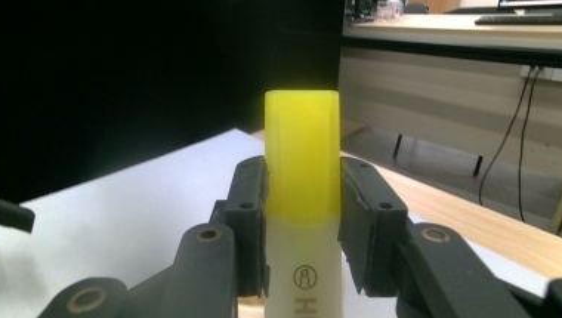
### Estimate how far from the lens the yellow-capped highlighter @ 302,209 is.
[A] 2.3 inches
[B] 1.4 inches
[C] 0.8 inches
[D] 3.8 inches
[D]

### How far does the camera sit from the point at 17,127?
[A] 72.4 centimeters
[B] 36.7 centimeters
[A]

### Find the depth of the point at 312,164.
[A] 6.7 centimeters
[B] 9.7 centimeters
[B]

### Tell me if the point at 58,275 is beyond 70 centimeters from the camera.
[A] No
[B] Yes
[A]

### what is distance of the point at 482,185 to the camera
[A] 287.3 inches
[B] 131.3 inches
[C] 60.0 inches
[C]

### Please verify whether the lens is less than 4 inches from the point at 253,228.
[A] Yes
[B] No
[A]

